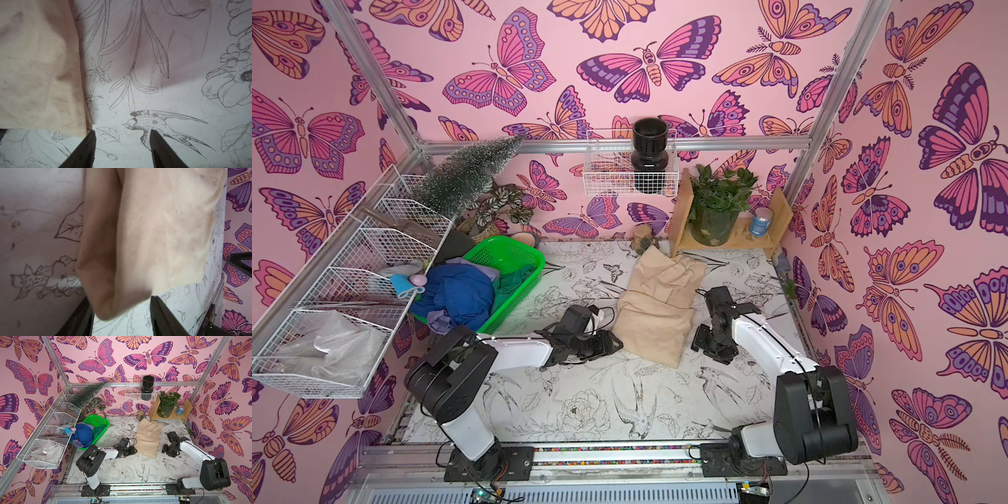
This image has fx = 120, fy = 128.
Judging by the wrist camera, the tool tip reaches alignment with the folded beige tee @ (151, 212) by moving up.
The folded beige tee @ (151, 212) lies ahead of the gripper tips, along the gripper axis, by 2.0 centimeters.
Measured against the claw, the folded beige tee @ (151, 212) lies right.
